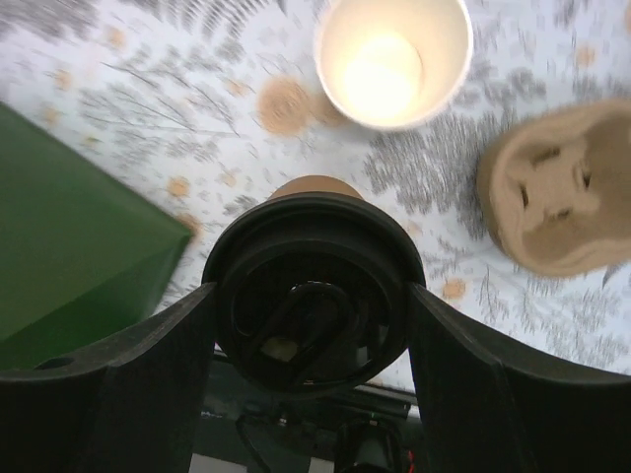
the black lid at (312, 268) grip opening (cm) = 7.7
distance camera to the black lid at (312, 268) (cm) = 13.8
